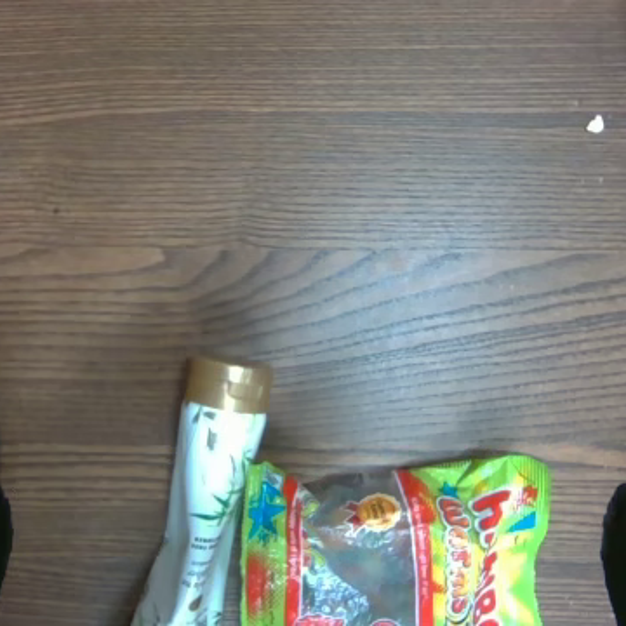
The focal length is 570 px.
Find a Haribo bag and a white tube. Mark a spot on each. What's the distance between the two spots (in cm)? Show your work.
Haribo bag: pixel (399, 546), depth ≈ 30.5 cm
White tube: pixel (230, 385), depth ≈ 30.3 cm
Difference across the image ≈ 12.7 cm
Depth difference = 30.5 - 30.3 = 0.2 cm
Total distance = √(difference across the image² + depth difference²) = √(12.7² + 0.2²) = 12.7 cm
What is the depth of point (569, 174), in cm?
36.1
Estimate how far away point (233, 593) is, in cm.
34.2
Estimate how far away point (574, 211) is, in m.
0.360
